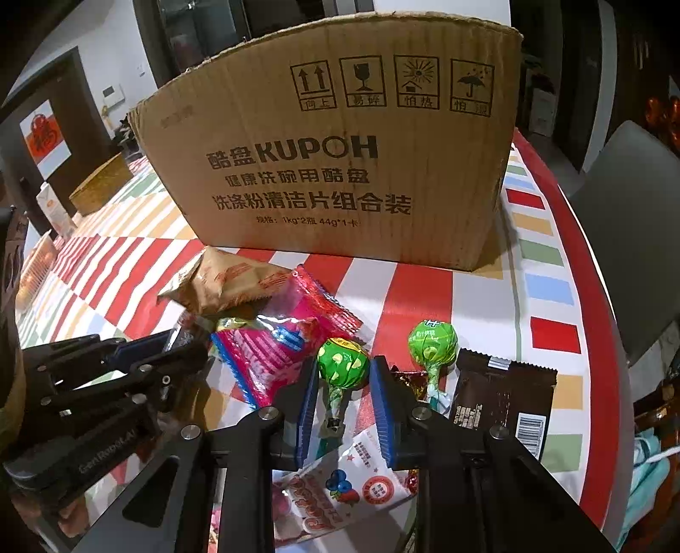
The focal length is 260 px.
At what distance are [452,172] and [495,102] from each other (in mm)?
42

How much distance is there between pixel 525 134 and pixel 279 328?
3320 mm

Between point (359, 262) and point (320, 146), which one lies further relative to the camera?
point (359, 262)

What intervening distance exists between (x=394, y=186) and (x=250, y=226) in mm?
109

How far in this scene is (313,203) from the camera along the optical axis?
0.481 ft

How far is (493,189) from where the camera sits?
0.344 feet

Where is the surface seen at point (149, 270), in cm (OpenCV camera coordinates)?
(-20.6, -2.4, 22.1)

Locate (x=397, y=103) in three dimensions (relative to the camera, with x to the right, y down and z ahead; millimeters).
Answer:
(21, -77, 84)

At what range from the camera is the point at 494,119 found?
0.08 metres

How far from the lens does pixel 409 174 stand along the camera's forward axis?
114mm

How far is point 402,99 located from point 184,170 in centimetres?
14.5

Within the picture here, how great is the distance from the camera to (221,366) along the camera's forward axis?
0.487ft

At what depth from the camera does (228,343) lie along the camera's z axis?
12.5cm

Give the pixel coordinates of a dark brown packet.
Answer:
(502, 396)

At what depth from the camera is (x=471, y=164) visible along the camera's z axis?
98 mm

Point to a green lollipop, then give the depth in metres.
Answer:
(343, 362), 0.112 metres

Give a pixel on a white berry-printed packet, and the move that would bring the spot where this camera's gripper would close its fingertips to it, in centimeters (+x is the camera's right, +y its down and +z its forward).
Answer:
(353,485), offset (0.3, 4.8, -3.6)

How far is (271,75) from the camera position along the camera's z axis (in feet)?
0.27

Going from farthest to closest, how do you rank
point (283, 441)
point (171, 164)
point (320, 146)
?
point (171, 164) → point (320, 146) → point (283, 441)

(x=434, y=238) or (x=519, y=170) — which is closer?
(x=434, y=238)
